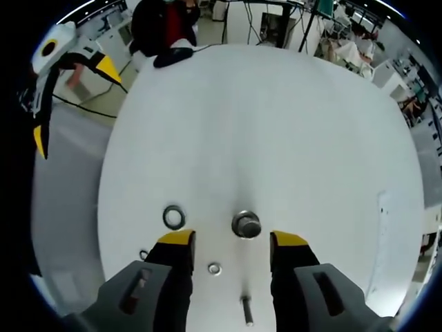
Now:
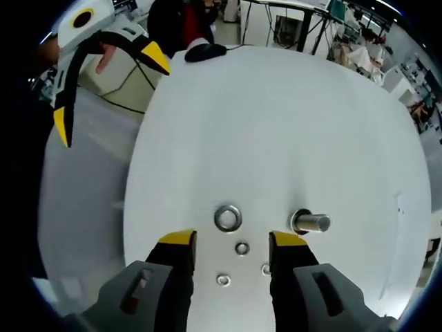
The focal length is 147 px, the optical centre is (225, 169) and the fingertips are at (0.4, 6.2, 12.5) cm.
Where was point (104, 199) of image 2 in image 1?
[82, 202]
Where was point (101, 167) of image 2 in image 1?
[78, 173]
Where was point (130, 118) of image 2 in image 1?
[103, 125]
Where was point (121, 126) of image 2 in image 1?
[95, 133]
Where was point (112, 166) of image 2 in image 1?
[88, 171]
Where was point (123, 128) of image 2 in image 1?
[97, 135]
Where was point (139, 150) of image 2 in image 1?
[111, 155]
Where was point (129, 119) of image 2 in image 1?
[102, 126]
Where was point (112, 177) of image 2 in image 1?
[89, 181]
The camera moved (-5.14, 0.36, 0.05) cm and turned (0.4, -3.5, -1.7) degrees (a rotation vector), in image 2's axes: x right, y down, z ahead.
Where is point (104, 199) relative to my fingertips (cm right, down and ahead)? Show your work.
In image 1: (82, 202)
Lens distortion: too large to triangulate
Depth ≈ 18.2 cm
Right of the camera ≈ -20.6 cm
Down from the camera ≈ 5.2 cm
From the fingertips = (right, down, depth) - fingertips = (-20.6, 5.2, 18.2) - (0.4, 6.2, 12.5) = (-21.0, -1.0, 5.7) cm
If I closed now, would that point be between the fingertips? no
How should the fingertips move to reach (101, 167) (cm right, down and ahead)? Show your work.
In image 1: (78, 173)
Lens distortion: too large to triangulate
Depth ≈ 18.1 cm
Right of the camera ≈ -21.0 cm
Down from the camera ≈ -0.2 cm
From the fingertips = (right, down, depth) - fingertips = (-21.0, -0.2, 18.1) - (0.4, 6.2, 12.5) = (-21.4, -6.4, 5.6) cm
If I closed now, would that point be between the fingertips? no
